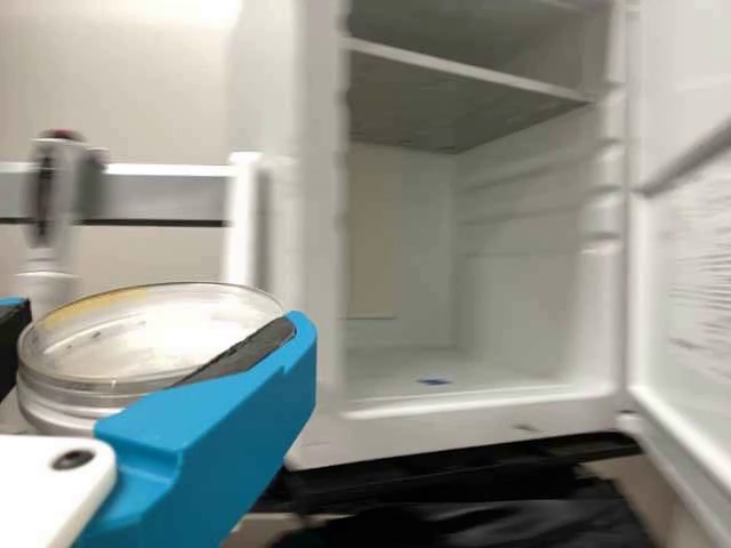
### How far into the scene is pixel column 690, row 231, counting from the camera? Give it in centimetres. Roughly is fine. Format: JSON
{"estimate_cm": 32}

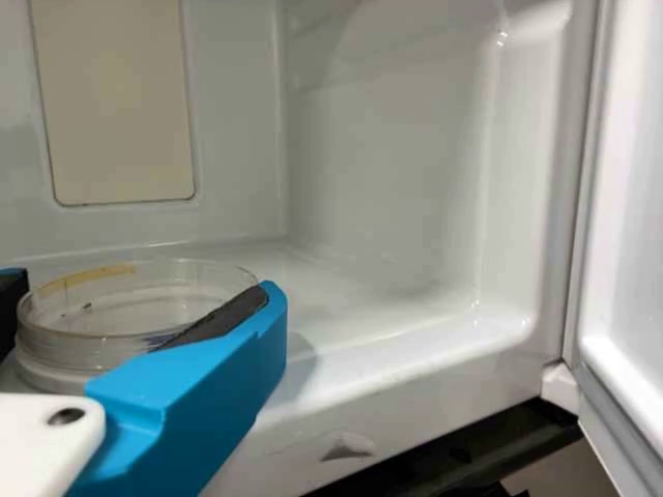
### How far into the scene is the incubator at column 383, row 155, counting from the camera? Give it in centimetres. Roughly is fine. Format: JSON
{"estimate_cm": 30}

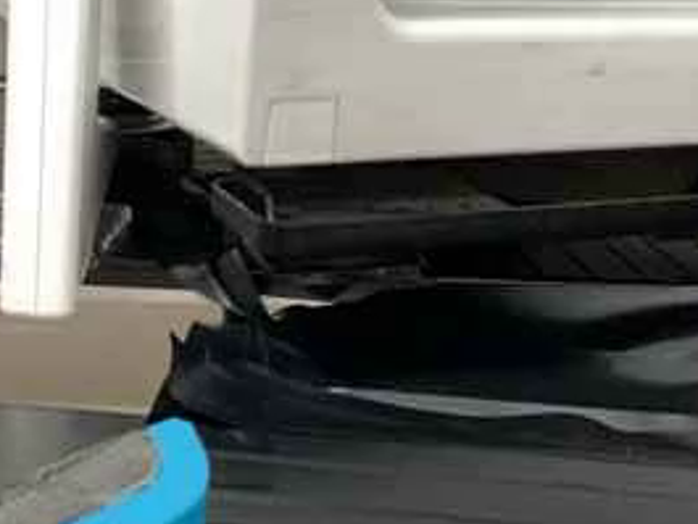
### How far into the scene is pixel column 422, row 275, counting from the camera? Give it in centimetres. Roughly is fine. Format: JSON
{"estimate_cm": 36}

